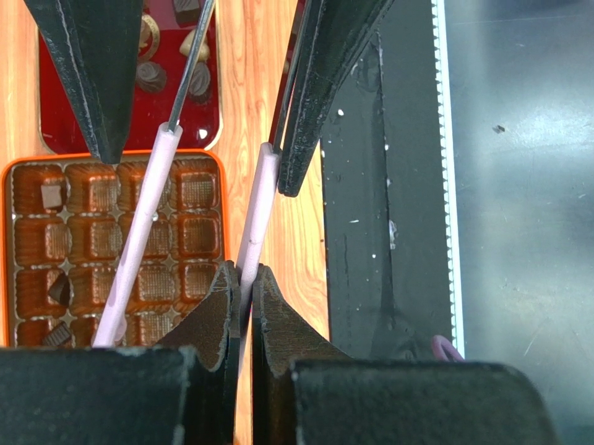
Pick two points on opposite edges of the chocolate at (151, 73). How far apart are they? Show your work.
True span ≈ 2.8 cm
Edges: (151, 62), (151, 93)
Span in the image = 93 − 62 = 31 px
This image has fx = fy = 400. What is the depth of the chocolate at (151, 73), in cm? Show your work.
Distance from the camera = focal length × true span / span in the image = 400 × 2.8 / 31 = 36.1 cm
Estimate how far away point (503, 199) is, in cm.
38.7
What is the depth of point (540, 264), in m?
0.386
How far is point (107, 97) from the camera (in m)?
0.106
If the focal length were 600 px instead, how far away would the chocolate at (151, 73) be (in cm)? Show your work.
Distance from the camera = focal length × true span / span in the image = 600 × 2.8 / 31 = 54.2 cm
